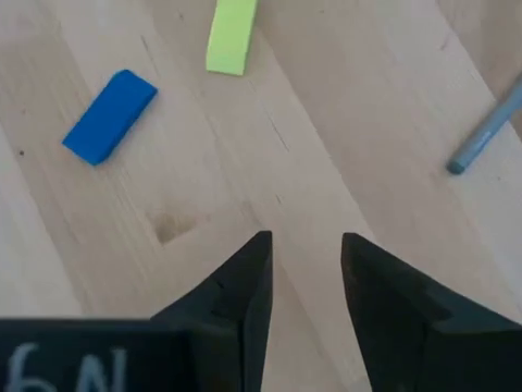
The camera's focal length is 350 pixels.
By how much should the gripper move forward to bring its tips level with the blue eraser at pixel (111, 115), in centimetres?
8.2 centimetres

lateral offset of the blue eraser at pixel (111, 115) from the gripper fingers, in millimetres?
90 millimetres left

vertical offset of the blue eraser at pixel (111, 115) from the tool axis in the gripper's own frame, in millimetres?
30 millimetres up

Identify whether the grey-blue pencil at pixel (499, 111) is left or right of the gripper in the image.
right

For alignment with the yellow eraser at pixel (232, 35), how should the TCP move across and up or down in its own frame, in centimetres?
3.1 centimetres left / 6.8 centimetres up

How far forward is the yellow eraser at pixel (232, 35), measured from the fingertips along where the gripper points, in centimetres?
10.1 centimetres

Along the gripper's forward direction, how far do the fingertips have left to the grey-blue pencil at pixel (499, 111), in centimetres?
8.8 centimetres

